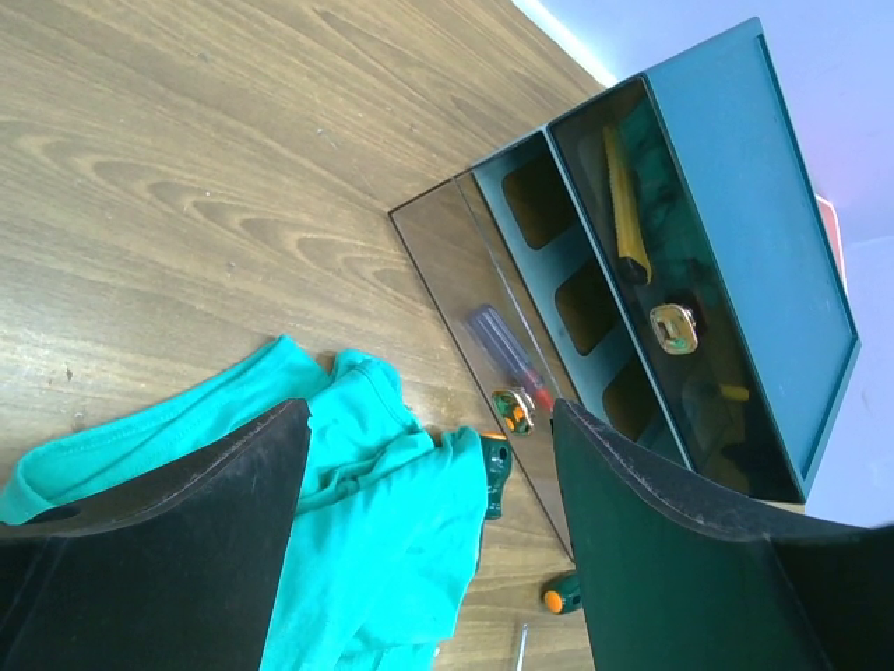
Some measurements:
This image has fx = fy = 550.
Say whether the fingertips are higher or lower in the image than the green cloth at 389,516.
higher
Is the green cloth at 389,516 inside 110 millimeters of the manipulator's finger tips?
no
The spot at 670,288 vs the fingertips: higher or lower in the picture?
higher
